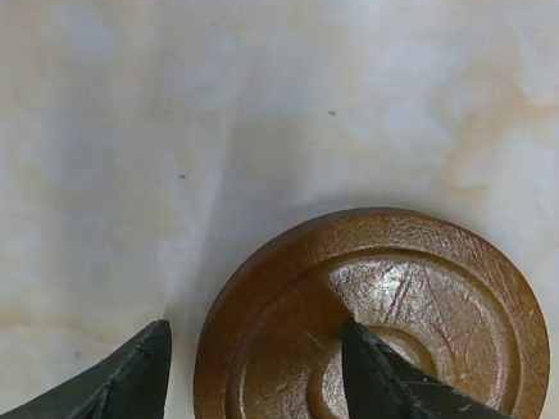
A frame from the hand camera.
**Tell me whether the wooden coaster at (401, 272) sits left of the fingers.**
nope

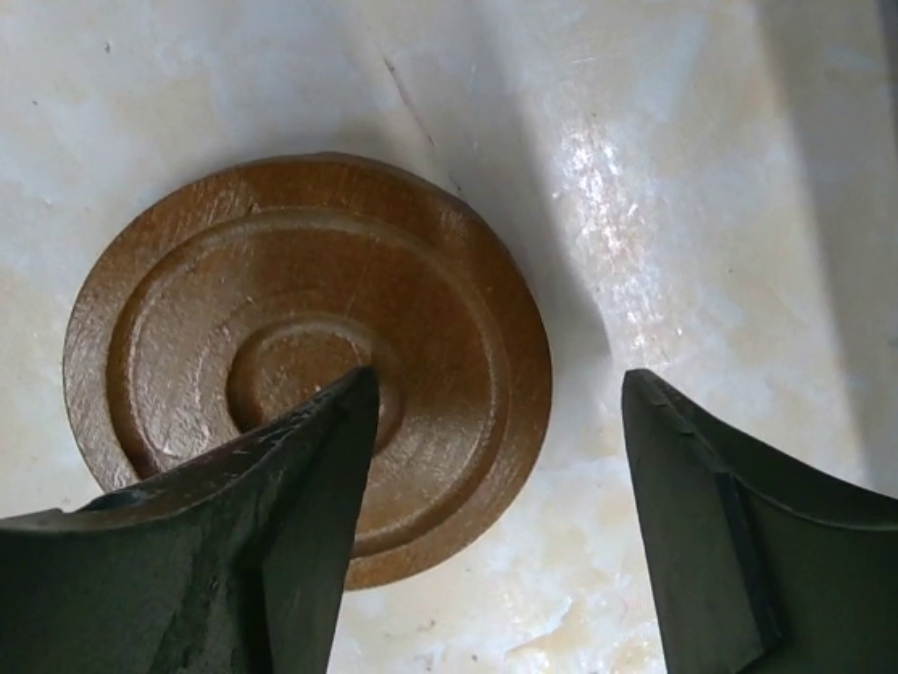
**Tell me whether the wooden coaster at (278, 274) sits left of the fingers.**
yep

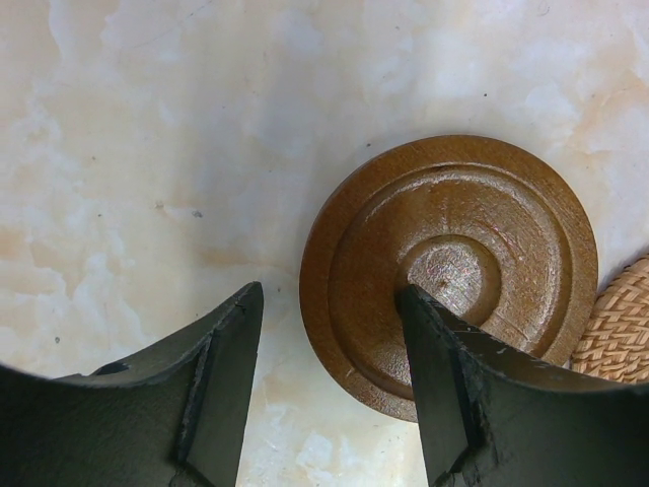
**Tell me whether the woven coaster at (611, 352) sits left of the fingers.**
nope

